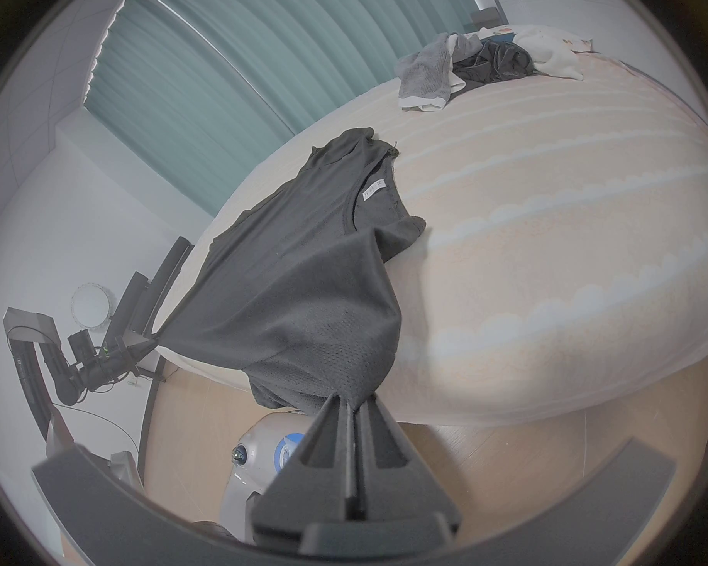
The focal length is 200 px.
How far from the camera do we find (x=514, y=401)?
82 millimetres

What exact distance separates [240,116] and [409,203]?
6.451 feet

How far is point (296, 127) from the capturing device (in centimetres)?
134.9

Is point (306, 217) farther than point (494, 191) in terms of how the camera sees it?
Yes

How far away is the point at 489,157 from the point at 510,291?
15.2 centimetres

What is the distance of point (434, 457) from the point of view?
35.4 centimetres

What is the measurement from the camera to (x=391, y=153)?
0.25m

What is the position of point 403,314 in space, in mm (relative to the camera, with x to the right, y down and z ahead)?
(33, 20, 129)

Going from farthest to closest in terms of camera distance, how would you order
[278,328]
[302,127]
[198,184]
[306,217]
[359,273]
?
[198,184] → [302,127] → [306,217] → [278,328] → [359,273]

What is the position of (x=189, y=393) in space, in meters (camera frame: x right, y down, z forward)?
(-1.176, 0.788, 1.053)

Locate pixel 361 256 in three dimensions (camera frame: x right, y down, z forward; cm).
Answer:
(0.5, -1.7, 12.8)

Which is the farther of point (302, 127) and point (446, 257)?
point (302, 127)

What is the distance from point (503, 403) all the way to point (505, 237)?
104 millimetres

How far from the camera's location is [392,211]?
18.7 centimetres

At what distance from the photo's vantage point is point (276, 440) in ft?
0.98

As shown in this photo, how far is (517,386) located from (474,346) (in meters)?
0.03

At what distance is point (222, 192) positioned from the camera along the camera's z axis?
1.94 m

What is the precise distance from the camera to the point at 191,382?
1106 mm

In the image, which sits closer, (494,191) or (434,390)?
(434,390)

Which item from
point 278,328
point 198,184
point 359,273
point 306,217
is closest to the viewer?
point 359,273

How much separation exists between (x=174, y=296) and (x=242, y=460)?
2.212ft

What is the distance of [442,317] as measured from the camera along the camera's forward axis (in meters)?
0.12

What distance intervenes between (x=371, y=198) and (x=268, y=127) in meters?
1.82
